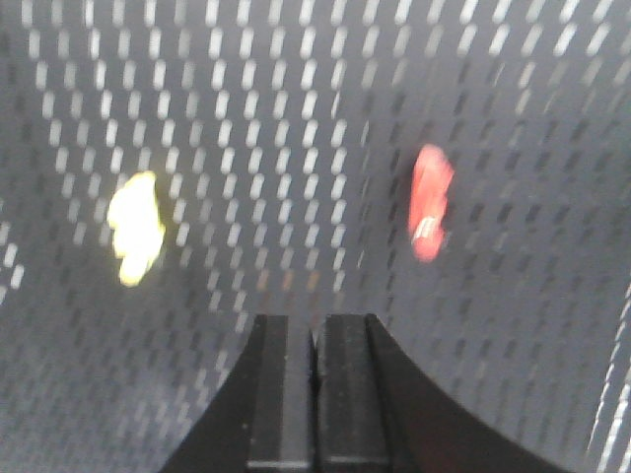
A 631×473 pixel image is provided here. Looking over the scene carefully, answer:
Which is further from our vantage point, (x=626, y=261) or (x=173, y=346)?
(x=173, y=346)

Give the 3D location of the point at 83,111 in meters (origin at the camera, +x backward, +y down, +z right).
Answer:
(-0.277, -0.063, -0.130)

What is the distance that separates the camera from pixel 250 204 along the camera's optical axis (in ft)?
0.957

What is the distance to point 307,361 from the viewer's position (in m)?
0.092

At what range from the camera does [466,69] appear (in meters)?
0.254

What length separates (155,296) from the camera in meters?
0.323

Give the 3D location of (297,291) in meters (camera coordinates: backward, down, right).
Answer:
(-0.313, 0.044, -0.011)

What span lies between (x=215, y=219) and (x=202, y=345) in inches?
3.83

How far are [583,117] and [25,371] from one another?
40.2 cm

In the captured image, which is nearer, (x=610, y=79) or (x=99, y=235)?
(x=610, y=79)

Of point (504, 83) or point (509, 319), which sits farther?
point (509, 319)

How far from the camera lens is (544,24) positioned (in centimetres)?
24.3

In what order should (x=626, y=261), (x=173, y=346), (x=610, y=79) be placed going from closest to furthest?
(x=610, y=79), (x=626, y=261), (x=173, y=346)

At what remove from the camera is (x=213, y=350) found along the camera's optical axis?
33.9cm

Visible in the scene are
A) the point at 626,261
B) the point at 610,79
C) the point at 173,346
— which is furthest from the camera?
the point at 173,346

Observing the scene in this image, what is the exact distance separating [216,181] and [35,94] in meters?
0.110

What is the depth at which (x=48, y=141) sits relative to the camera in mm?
286

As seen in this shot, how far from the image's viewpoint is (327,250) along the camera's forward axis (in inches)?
11.77

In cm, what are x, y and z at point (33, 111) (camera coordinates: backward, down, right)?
(-27.9, -6.3, -15.9)

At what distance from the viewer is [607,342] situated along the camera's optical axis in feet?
1.028

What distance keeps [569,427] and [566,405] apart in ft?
0.070

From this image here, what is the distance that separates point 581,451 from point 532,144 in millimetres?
238

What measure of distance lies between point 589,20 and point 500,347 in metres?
0.197
